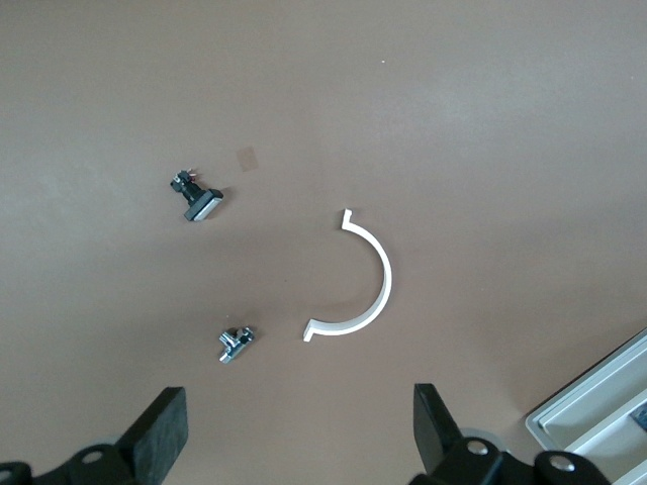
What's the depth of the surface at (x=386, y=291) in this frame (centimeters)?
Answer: Approximately 54.5 centimeters.
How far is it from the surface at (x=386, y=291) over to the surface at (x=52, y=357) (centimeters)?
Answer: Best guess: 50.1 centimeters.
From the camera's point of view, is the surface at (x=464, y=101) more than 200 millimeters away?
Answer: yes
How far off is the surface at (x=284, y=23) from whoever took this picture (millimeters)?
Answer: The surface at (x=284, y=23) sits about 487 millimeters away.
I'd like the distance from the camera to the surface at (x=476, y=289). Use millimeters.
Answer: It's about 559 millimeters away.
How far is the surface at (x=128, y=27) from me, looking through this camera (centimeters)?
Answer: 48.7 centimeters, roughly.
